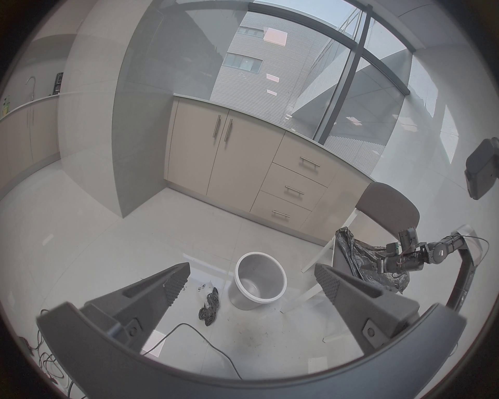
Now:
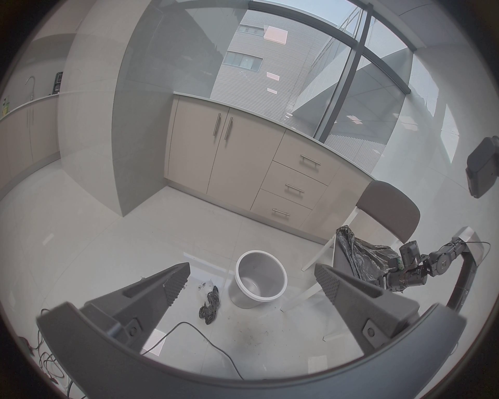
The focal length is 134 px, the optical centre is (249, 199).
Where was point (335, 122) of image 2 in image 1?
[334, 124]
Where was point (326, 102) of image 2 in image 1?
[326, 104]
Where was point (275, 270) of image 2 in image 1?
[275, 271]
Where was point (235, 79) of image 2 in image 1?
[235, 81]
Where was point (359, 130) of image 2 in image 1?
[358, 131]
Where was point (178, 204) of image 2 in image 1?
[178, 205]
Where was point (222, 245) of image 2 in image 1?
[221, 247]
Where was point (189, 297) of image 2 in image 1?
[189, 298]
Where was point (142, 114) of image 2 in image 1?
[142, 116]
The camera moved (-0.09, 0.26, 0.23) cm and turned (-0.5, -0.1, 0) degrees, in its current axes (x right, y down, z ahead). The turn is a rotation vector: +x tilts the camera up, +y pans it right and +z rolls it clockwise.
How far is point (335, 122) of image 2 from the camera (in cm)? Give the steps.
Match in image 1: (334, 124)
Lens distortion: too large to triangulate
Depth by eye ≈ 104.4 cm
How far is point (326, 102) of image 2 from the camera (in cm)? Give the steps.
Match in image 1: (326, 104)
Lens distortion: too large to triangulate
Depth by eye ≈ 101.5 cm
